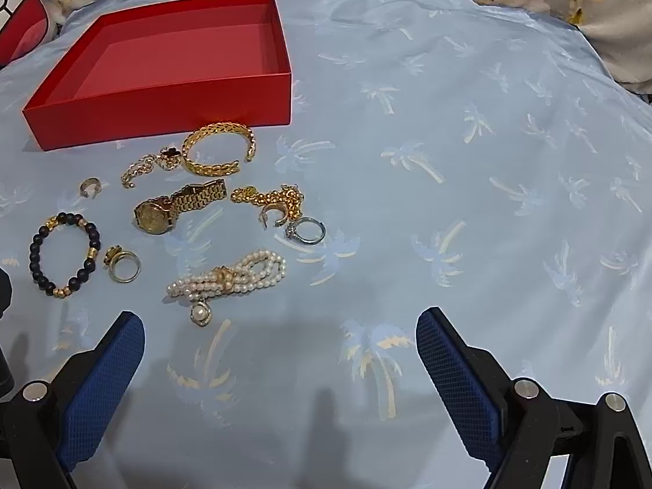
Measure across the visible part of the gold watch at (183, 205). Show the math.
True size ~ 6.5 cm
Endpoints: (137, 223), (226, 190)
Size in the image = sqrt((226 - 137)**2 + (223 - 190)**2) = 95 px
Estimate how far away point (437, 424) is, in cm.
14.9
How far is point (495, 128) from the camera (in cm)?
30.1
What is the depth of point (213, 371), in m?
0.172
